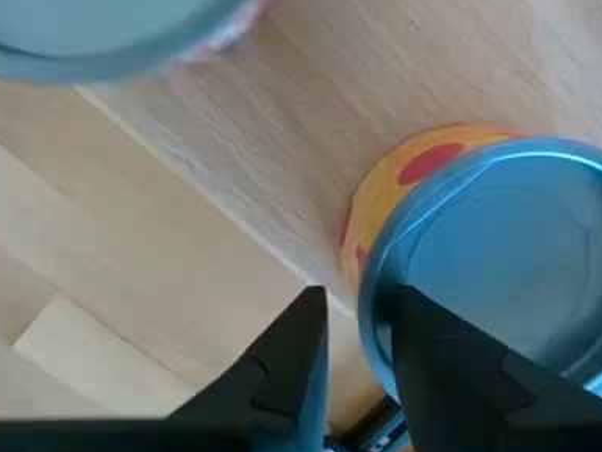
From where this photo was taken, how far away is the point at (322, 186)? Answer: From the viewpoint of this photo, the point at (322, 186) is 128 millimeters away.
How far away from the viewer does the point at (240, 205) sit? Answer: The camera depth at the point at (240, 205) is 128 millimeters.
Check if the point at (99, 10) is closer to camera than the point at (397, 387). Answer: yes
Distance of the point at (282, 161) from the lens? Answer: From where the picture was taken, the point at (282, 161) is about 126 millimeters away.
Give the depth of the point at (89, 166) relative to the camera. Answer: The distance from the camera to the point at (89, 166) is 267 millimeters.
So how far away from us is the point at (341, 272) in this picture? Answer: The z-distance from the camera to the point at (341, 272) is 133 millimeters.
